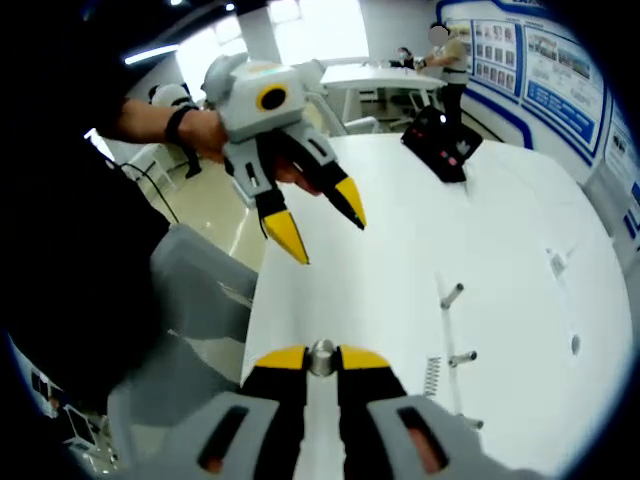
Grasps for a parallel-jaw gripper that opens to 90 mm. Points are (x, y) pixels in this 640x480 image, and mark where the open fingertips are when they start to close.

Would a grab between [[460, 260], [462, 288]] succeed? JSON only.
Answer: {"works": false, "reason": "misses"}

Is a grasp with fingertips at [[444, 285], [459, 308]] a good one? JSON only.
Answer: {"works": true}

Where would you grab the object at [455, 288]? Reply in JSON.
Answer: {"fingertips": [[443, 288], [459, 305]]}

